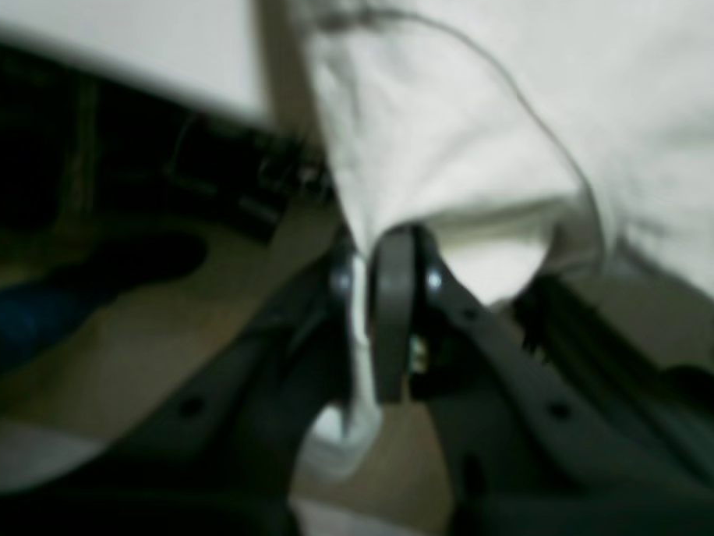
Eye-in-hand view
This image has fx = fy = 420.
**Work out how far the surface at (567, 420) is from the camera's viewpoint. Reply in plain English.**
It's 6.0 centimetres away.

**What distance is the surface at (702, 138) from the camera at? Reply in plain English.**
The depth is 13.7 centimetres.

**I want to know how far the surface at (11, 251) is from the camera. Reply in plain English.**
It's about 98.6 centimetres away.

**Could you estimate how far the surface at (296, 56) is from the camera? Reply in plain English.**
Roughly 14.4 centimetres.

